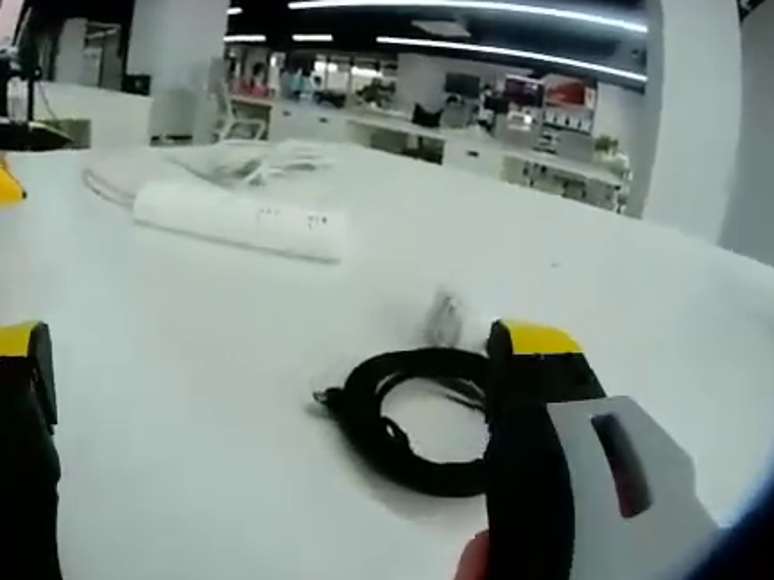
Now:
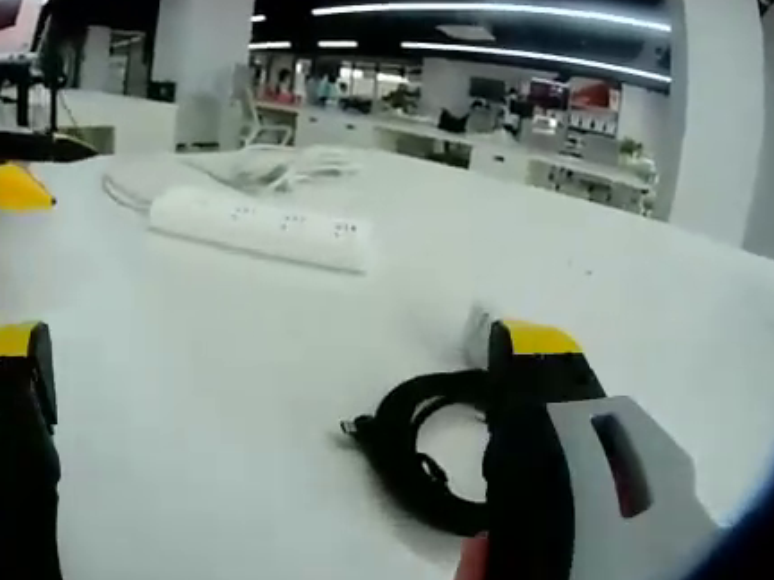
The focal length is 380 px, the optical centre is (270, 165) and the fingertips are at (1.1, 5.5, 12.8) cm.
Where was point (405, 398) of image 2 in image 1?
[371, 372]
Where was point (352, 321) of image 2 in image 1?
[324, 305]
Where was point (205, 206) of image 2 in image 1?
[185, 200]
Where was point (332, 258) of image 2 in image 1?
[307, 249]
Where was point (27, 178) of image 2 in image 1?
[2, 173]
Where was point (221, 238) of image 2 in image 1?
[201, 231]
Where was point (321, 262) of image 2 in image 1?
[296, 252]
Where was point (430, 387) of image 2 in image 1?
[394, 364]
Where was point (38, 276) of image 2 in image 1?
[20, 272]
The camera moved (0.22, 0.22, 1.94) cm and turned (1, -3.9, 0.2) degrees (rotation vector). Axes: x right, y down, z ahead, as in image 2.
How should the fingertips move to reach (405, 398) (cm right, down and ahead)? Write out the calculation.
Match in image 1: (371, 372)
Lens distortion: too large to triangulate
Estimated depth ≈ 13.8 cm
Right of the camera ≈ 6.0 cm
Down from the camera ≈ 10.4 cm
From the fingertips = (right, down, depth) - fingertips = (6.0, 10.4, 13.8) - (1.1, 5.5, 12.8) = (4.9, 4.9, 1.0) cm
If I closed now, would that point be between the fingertips? no
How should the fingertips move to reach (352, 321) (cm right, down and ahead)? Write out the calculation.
Match in image 1: (324, 305)
Lens distortion: small
Without the rotation = (324, 305) rotated by (-1, 3.9, -0.2) degrees = (352, 314)
Parallax in y = 314 - 321 = -7 px, too small to triangulate
Estimated depth ≈ 22.8 cm
Right of the camera ≈ 5.3 cm
Down from the camera ≈ 10.2 cm
From the fingertips = (right, down, depth) - fingertips = (5.3, 10.2, 22.8) - (1.1, 5.5, 12.8) = (4.2, 4.7, 10.0) cm
If I closed now, would that point be between the fingertips? no
